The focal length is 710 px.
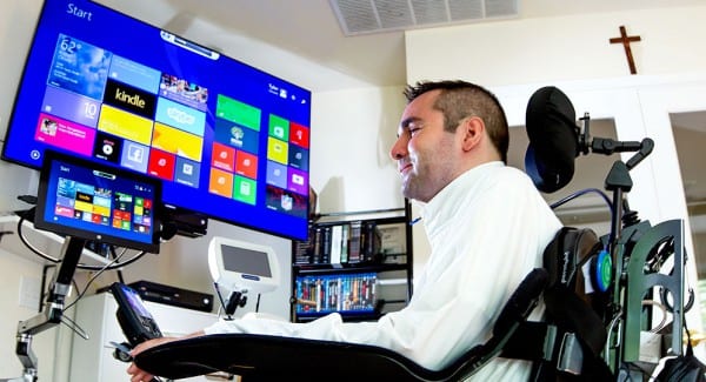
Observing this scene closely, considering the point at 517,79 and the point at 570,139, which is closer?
the point at 570,139

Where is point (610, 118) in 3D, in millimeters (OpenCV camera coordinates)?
(1199, -340, 3309)

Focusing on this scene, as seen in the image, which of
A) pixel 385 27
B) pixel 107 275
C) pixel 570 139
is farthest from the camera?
pixel 385 27

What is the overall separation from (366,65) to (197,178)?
1473 millimetres

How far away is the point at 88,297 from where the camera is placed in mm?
2750

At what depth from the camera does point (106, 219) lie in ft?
7.62

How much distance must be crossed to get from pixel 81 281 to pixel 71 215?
2.71 ft

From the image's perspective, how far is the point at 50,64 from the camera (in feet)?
8.16

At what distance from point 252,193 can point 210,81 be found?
20.2 inches

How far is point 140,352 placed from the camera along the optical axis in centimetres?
114

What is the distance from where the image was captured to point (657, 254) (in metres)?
1.48

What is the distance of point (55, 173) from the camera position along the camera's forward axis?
7.25 feet

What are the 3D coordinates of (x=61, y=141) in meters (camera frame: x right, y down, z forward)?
(-1.00, -0.17, 2.45)

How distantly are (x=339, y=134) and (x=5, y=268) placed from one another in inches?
81.9

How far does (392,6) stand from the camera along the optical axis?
11.4 feet

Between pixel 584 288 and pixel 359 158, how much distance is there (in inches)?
113

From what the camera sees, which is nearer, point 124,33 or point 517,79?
point 124,33

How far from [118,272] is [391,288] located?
1404mm

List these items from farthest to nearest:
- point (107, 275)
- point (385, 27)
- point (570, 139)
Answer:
point (385, 27) > point (107, 275) > point (570, 139)

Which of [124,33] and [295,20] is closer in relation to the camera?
[124,33]

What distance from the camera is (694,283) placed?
2.93 meters

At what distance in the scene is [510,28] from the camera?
11.8 ft

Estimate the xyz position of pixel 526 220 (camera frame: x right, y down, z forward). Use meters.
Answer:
(0.30, 0.05, 1.24)
